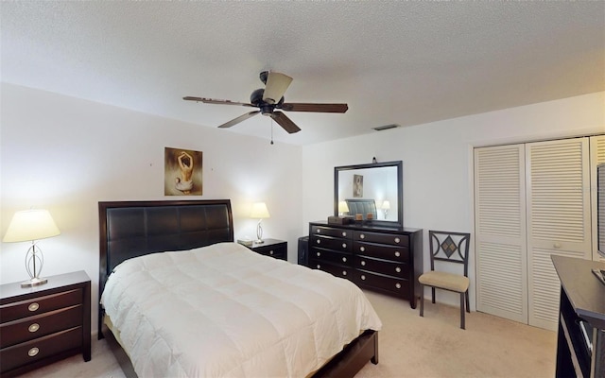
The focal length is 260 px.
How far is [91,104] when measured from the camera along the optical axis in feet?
9.17

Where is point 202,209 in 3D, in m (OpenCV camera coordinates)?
(-1.39, 0.28, 3.57)

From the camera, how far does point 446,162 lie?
138 inches

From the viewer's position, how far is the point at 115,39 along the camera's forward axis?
1686mm

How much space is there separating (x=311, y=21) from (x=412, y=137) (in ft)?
9.12

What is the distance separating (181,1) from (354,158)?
349 centimetres

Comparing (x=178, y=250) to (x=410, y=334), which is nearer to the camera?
(x=410, y=334)

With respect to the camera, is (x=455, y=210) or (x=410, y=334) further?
(x=455, y=210)

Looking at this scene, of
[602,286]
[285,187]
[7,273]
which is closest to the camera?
[602,286]

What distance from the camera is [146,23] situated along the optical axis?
153 centimetres

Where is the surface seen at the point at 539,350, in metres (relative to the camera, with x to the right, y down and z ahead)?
(2.25, 1.53, 2.44)

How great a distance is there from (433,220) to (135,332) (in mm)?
3556

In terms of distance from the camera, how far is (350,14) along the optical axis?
1.46m

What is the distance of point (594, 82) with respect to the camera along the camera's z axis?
7.65 ft

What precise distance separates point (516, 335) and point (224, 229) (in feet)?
12.0

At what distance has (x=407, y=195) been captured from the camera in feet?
12.7

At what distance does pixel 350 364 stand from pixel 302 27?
2364 mm

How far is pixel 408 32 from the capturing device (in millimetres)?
1621

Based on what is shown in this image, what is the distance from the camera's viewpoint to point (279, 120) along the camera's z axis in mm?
2238

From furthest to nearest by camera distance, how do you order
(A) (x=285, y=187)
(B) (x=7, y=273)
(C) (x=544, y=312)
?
(A) (x=285, y=187) > (C) (x=544, y=312) > (B) (x=7, y=273)

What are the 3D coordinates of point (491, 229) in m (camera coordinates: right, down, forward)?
(2.37, 0.50, 3.22)

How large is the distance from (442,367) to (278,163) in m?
3.66

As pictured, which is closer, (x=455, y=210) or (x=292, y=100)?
(x=292, y=100)
